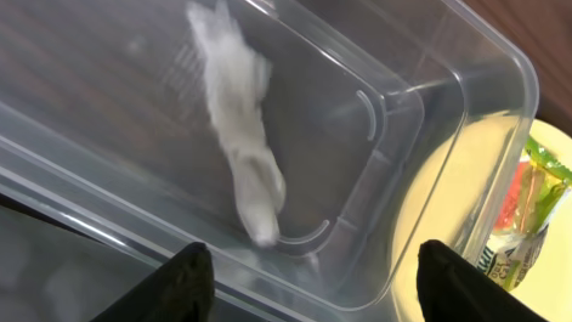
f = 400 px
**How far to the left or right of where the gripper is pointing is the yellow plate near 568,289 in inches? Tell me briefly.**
It's 7 in right.

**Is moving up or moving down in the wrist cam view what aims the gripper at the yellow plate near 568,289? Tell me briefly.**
Down, in its own frame.

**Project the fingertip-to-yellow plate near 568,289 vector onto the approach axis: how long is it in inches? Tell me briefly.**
Something like 5 in.

